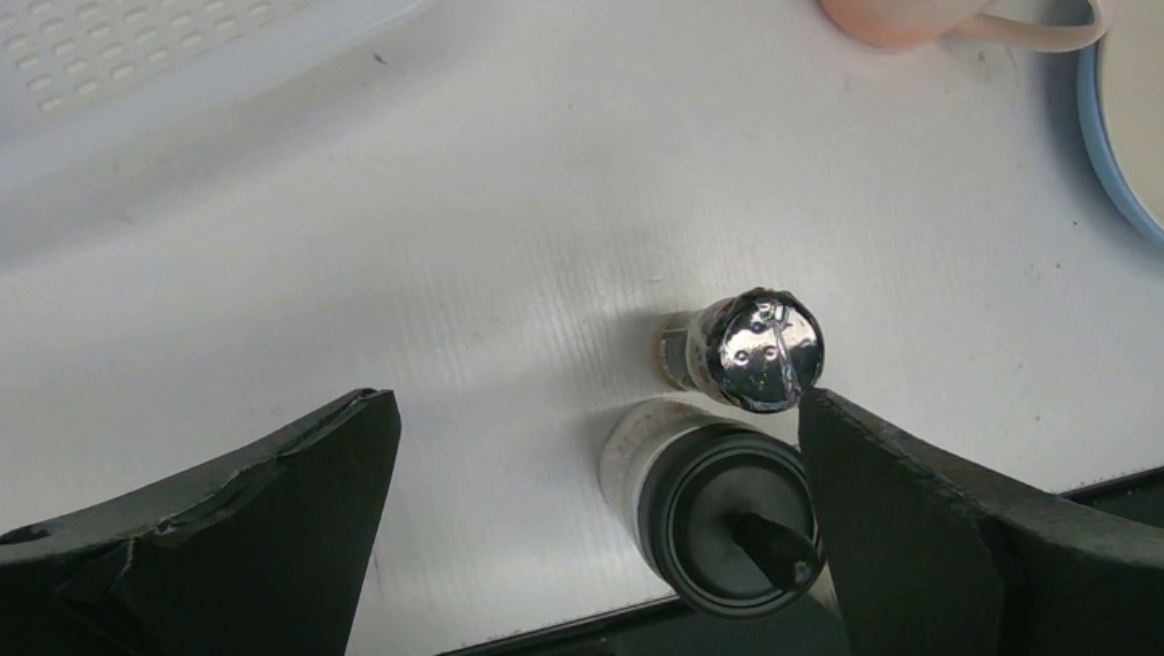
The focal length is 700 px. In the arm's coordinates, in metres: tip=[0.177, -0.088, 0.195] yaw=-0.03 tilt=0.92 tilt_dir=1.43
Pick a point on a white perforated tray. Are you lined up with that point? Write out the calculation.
White perforated tray: pixel (96, 28)
Spot straight below the gripper: (540, 371)
Offset right in the picture: about -0.193 m
Offset up in the picture: about 0.146 m
Picture right, in the arm's axes = (cos(yaw), sin(yaw)) = (cos(-0.03), sin(-0.03)) = (1.000, -0.030)
Picture up, in the arm's axes = (-sin(yaw), cos(yaw)) = (0.030, 1.000)
Move = offset right * picture right + offset up * picture up = -0.193 * (1.000, -0.030) + 0.146 * (0.030, 1.000) = (-0.189, 0.152) m
Target = tip + move = (0.177, -0.088) + (-0.189, 0.152) = (-0.012, 0.064) m
Length of the move = sqrt((-0.189)^2 + 0.152^2) = 0.243 m
Lined up (within 0.02 m)? 0.243 >= 0.02, so no
